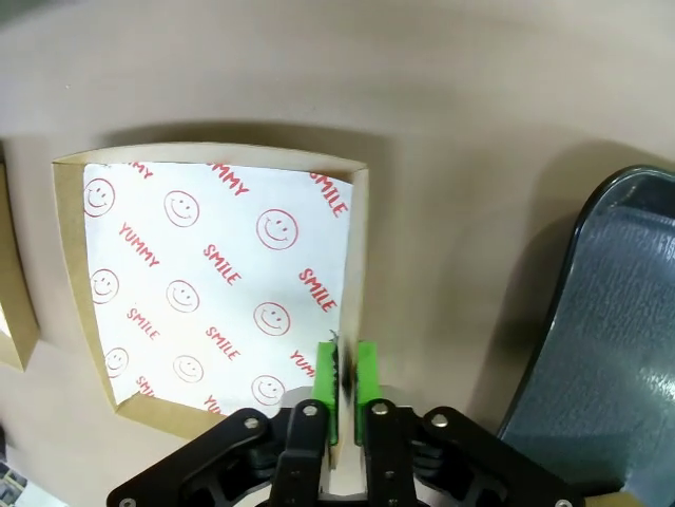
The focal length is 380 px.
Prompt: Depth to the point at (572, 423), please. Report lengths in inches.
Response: Looks like 7in.

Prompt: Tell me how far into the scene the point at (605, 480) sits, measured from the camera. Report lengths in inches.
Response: Estimated at 8in.

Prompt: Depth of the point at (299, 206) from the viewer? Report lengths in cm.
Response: Around 14cm.

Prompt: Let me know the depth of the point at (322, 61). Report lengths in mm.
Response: 123mm.

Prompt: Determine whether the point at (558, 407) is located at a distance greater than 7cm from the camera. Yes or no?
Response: Yes.

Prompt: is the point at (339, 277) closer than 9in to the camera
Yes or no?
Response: Yes.

